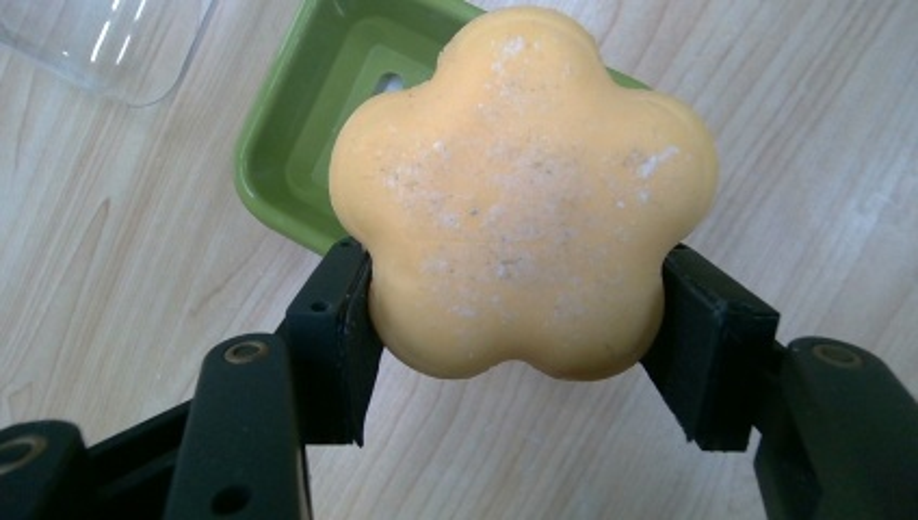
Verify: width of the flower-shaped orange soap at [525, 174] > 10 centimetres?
nope

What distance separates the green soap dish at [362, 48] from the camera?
about 16.9 centimetres

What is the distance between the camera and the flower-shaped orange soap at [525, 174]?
about 6.1 centimetres

